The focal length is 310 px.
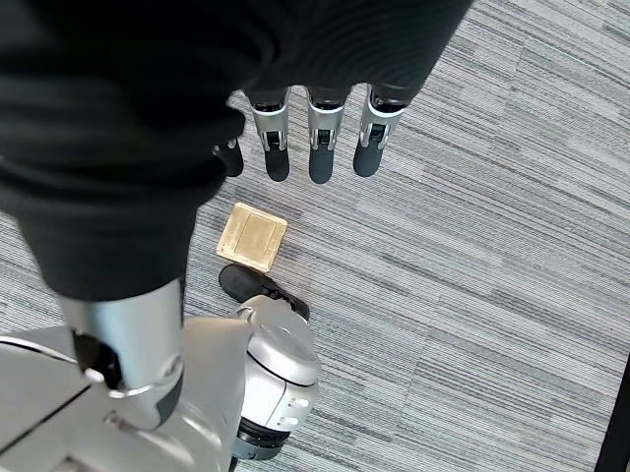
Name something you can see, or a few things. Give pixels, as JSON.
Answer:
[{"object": "brass floor plate", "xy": [253, 237]}]

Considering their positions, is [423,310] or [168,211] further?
[423,310]

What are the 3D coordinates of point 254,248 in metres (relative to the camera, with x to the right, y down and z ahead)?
(-0.085, -0.005, 0.577)

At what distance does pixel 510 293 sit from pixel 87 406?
2.321ft

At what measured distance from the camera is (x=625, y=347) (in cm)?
63.9

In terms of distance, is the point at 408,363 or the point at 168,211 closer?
the point at 168,211

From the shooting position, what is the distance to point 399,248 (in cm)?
60.8

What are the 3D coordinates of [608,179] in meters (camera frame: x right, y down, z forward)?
(0.643, -0.150, 0.643)

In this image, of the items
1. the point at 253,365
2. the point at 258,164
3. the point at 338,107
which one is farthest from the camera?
the point at 258,164

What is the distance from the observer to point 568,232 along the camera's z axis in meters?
0.636

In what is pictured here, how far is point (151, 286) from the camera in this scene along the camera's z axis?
0.098 metres

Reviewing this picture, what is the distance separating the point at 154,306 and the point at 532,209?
0.744 metres

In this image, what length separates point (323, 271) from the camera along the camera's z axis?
0.594m

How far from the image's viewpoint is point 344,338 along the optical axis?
59.6cm

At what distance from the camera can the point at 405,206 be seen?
610 millimetres

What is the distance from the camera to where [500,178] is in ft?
2.053

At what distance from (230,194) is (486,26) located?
61.6 cm

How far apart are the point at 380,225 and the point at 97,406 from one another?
0.546 meters
